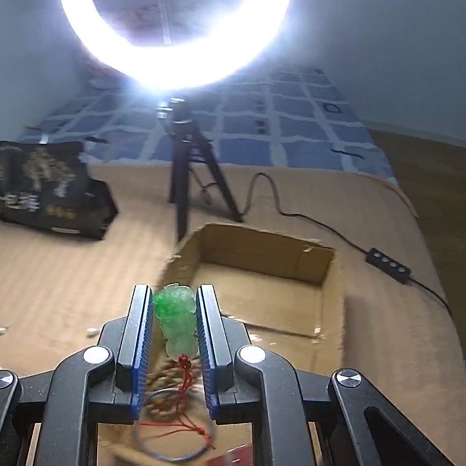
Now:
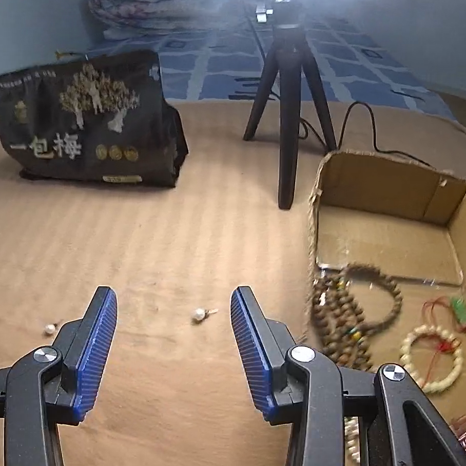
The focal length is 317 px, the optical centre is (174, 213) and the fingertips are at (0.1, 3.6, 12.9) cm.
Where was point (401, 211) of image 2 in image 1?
[273, 271]
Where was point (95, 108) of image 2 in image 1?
[45, 177]
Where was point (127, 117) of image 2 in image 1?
[67, 187]
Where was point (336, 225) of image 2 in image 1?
[209, 279]
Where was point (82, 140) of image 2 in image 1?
[39, 199]
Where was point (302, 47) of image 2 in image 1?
[196, 135]
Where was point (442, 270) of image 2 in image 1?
[298, 322]
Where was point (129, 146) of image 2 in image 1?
[69, 208]
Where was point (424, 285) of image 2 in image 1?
[275, 334]
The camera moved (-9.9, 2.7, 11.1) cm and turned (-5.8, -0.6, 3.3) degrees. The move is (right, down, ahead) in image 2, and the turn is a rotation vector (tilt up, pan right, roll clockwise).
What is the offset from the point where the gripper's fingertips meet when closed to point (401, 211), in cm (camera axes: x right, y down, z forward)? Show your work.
Same point in image 1: (273, 271)
Lens distortion: too large to triangulate
Depth ~ 25.3 cm
Right of the camera ~ 22.4 cm
Down from the camera ~ -0.1 cm
Offset = (right, down, depth) - fingertips = (22.4, -0.1, 25.3) - (0.1, 3.6, 12.9) = (22.3, -3.7, 12.4) cm
If I closed now, would that point be between the fingertips? no
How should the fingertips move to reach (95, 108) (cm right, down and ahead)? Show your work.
Same point in image 1: (45, 177)
Lens distortion: too large to triangulate
Depth ~ 31.4 cm
Right of the camera ~ -8.3 cm
Down from the camera ~ -11.1 cm
Offset = (right, down, depth) - fingertips = (-8.3, -11.1, 31.4) - (0.1, 3.6, 12.9) = (-8.4, -14.7, 18.5) cm
If I closed now, would that point be between the fingertips? no
